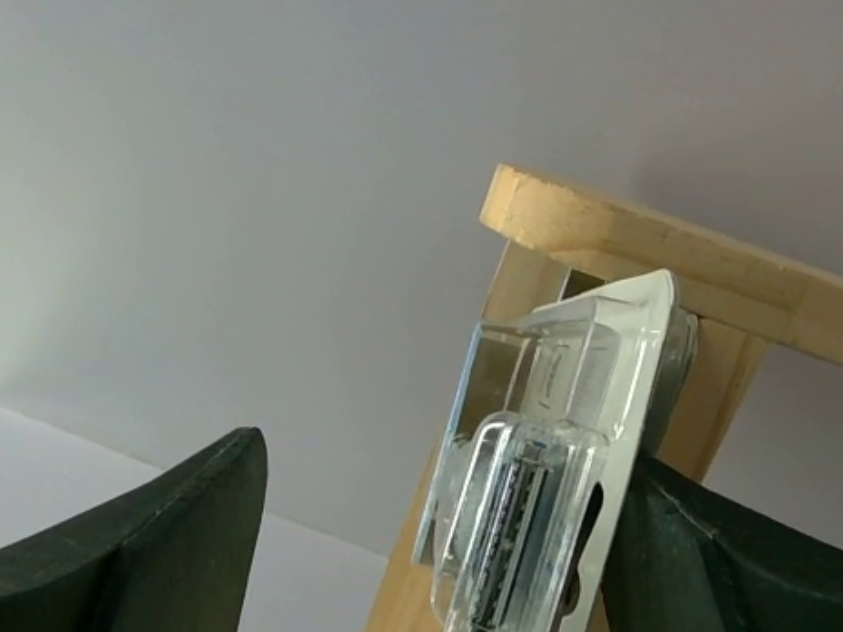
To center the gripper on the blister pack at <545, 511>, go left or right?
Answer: Compared with the jaws, the blister pack at <545, 511> is off to the right.
